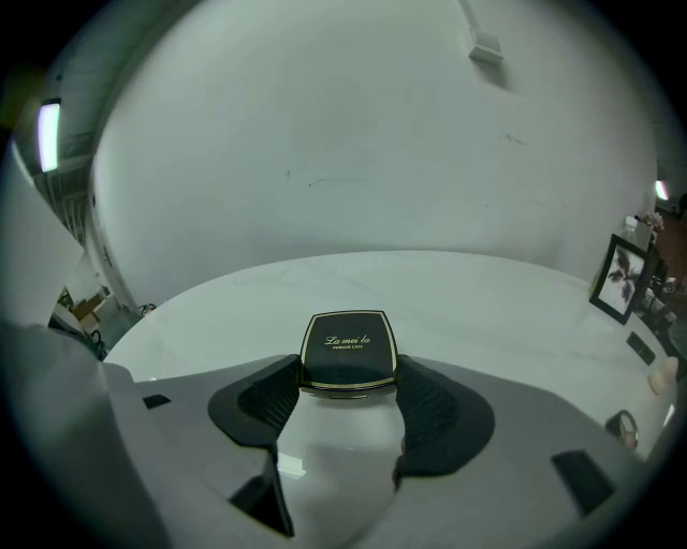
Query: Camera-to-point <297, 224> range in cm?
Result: Approximately 43.6 cm.
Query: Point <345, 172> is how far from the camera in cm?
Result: Approximately 35.7 cm.
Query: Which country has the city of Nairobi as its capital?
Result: Nairobi is the capital of Kenya.
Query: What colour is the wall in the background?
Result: White or pale grey.
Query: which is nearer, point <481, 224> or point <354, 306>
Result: Point <354, 306>.
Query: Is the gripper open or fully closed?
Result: The gripper is open, with its jaws apart on either side of an object.
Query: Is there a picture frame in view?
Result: Yes, there is a picture frame on the right side.
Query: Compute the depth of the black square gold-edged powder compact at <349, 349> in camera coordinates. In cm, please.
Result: Approximately 10.0 cm.
